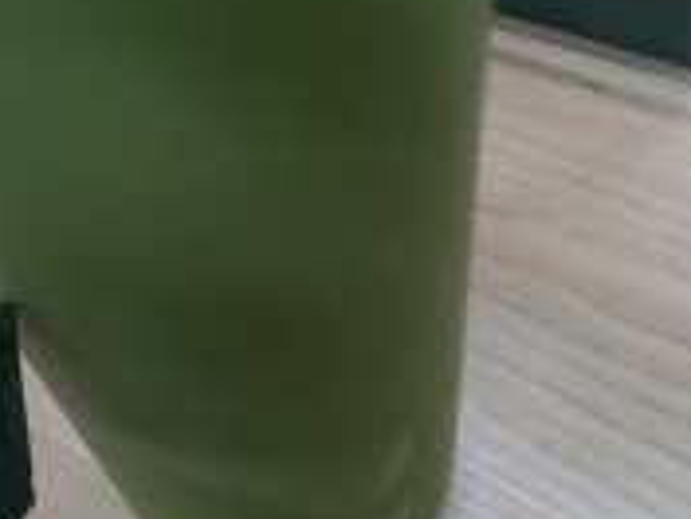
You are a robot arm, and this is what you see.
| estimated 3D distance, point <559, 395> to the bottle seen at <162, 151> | 0.147m. |
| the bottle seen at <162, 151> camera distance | 0.081m. |
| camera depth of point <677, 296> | 0.219m. |
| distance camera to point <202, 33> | 0.072m. |
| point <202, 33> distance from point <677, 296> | 0.178m. |
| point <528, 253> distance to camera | 0.231m. |
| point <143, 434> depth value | 0.119m. |
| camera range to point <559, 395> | 0.204m. |
